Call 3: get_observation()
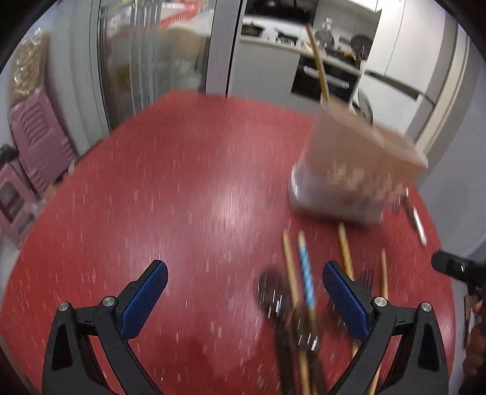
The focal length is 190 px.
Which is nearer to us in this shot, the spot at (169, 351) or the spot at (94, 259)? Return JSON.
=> {"estimate": "spot at (169, 351)"}
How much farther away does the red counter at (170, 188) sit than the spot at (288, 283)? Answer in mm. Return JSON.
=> {"estimate_mm": 56}
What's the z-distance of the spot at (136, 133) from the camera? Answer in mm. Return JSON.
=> {"estimate_mm": 304}
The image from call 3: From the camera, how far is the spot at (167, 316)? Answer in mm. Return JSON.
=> {"estimate_mm": 137}
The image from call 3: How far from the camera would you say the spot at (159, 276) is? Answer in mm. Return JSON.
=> {"estimate_mm": 95}
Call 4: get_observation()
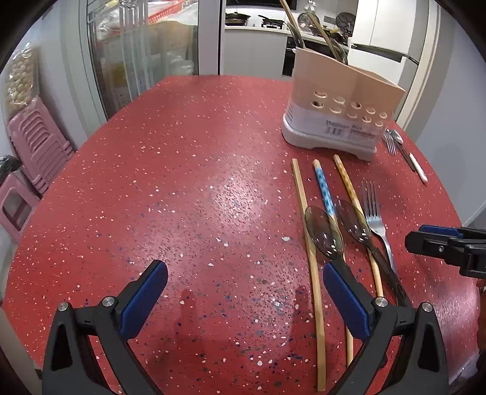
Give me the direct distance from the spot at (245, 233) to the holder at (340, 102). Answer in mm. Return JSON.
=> {"estimate_mm": 187}
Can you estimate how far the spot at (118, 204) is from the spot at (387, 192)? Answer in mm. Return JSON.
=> {"estimate_mm": 333}
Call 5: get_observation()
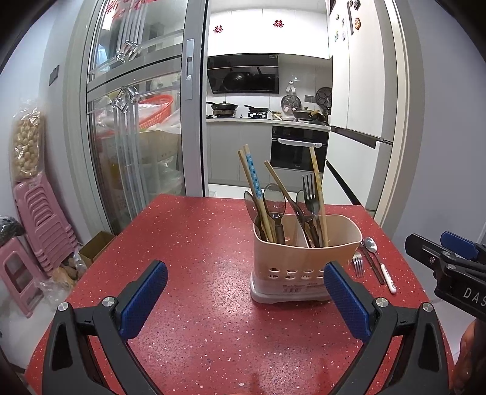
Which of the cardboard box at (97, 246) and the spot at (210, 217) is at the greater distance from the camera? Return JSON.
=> {"estimate": "cardboard box at (97, 246)"}
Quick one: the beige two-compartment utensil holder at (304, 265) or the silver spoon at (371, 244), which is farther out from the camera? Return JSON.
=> {"estimate": "silver spoon"}
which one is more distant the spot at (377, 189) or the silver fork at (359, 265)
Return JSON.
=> {"estimate": "spot at (377, 189)"}
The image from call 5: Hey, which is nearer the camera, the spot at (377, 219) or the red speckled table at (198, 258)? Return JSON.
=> {"estimate": "red speckled table at (198, 258)"}
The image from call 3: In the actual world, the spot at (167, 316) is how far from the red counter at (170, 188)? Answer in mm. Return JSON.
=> {"estimate_mm": 156}
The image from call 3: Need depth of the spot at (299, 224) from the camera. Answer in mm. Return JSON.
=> {"estimate_mm": 224}
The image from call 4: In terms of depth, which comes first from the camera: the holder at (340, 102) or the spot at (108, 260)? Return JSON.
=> {"estimate": "spot at (108, 260)"}
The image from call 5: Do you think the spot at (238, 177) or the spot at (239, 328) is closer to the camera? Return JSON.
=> {"estimate": "spot at (239, 328)"}
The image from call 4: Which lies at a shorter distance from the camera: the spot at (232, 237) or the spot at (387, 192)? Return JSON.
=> {"estimate": "spot at (232, 237)"}
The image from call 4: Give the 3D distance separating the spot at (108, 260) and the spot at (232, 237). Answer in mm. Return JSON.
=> {"estimate_mm": 117}
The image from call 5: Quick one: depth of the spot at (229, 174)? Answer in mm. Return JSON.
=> {"estimate_mm": 2143}
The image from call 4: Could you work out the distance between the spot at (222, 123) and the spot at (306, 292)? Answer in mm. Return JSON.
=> {"estimate_mm": 256}
